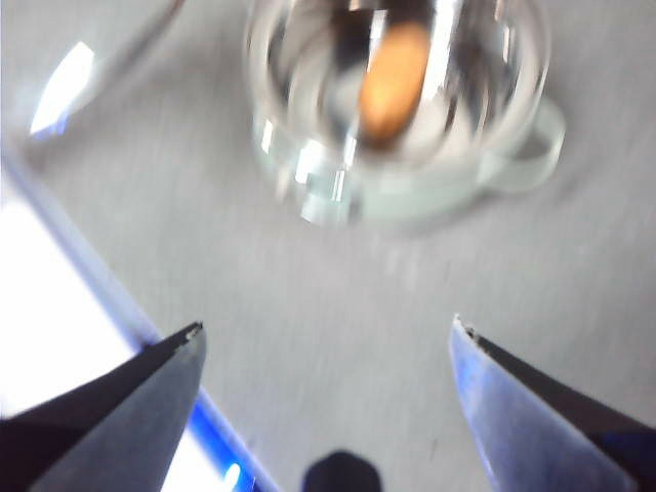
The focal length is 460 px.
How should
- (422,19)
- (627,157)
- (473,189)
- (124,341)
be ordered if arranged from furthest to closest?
(627,157)
(124,341)
(422,19)
(473,189)

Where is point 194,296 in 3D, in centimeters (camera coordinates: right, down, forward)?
(-13.7, 5.1, 44.7)

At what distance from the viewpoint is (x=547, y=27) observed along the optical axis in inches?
20.23

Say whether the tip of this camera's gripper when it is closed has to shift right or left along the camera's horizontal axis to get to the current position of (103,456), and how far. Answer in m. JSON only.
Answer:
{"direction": "left", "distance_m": 0.040}

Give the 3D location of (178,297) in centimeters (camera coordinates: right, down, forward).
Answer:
(-15.2, 5.2, 44.7)

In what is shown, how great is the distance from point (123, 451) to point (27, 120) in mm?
536

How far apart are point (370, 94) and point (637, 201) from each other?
11.31 inches

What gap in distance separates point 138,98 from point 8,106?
0.144 metres

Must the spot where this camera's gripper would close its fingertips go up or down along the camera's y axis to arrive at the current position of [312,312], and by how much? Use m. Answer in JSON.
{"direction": "down", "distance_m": 0.039}

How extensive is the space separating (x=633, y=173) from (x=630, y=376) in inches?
7.87

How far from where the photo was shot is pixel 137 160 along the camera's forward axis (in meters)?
0.485

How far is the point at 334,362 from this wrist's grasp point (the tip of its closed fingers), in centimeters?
30.6

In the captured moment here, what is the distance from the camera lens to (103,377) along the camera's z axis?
94mm

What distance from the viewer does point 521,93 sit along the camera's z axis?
362 millimetres

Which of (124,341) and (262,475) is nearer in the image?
(262,475)

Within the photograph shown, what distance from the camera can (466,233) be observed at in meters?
0.457

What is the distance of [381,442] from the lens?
1.342ft

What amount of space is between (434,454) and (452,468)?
0.74 inches

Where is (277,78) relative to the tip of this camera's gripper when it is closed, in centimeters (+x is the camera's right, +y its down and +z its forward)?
(-4.9, -16.4, 25.0)

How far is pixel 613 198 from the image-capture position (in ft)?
1.514

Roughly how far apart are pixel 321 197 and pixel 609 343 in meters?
0.295

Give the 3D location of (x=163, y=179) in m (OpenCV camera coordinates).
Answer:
(-0.179, -0.067, 0.479)

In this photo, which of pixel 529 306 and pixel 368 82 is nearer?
pixel 368 82

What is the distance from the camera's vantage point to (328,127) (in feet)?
1.500

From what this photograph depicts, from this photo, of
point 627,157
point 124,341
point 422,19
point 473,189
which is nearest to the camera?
point 473,189

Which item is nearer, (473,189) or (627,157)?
(473,189)

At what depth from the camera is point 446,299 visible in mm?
440
